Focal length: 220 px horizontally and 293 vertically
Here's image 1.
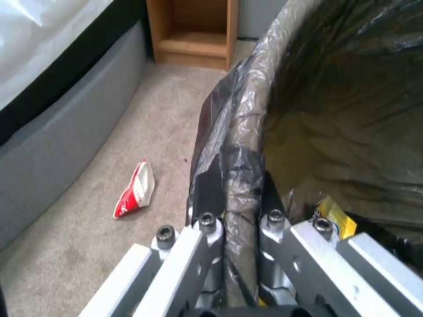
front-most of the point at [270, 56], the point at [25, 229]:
The point at [270, 56]
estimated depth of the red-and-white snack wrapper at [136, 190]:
603 millimetres
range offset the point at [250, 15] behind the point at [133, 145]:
439 millimetres
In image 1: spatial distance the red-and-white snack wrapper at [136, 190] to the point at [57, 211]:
238 millimetres
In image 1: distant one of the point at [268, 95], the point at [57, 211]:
The point at [57, 211]
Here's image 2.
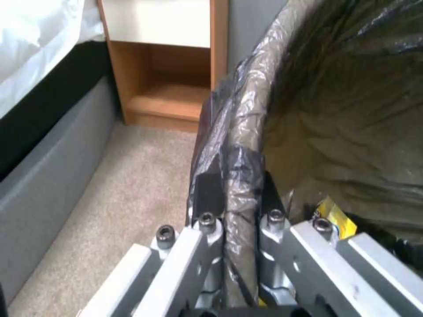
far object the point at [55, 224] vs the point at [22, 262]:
The point at [55, 224]
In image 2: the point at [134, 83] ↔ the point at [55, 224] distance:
525 millimetres
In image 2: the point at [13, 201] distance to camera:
474 millimetres
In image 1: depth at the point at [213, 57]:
1094 millimetres
